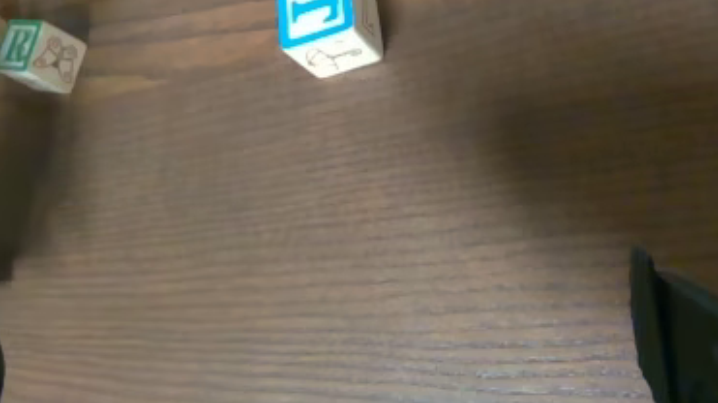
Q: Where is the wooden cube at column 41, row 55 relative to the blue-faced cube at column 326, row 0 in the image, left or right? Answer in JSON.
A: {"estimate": "left"}
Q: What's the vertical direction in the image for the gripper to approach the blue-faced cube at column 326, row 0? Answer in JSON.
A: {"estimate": "up"}
